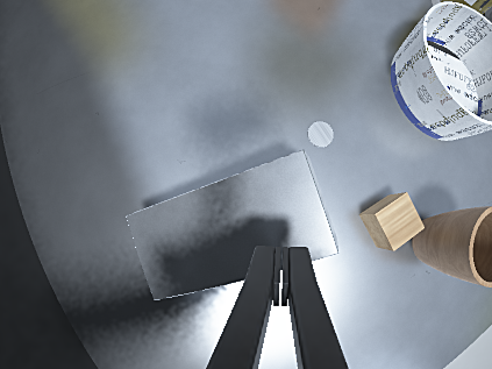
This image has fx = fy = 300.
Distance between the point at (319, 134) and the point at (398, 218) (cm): 10.0 cm
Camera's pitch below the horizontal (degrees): 84°
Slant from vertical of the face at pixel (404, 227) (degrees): 90°
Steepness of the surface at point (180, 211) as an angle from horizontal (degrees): 17°
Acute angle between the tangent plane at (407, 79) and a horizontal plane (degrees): 87°
